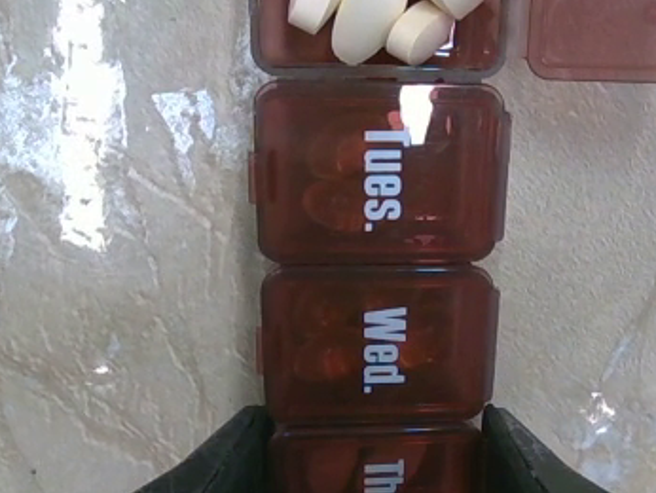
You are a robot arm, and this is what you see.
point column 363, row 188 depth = 11.6 centimeters
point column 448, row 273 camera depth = 12.1 centimeters
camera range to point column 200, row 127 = 13.7 centimeters
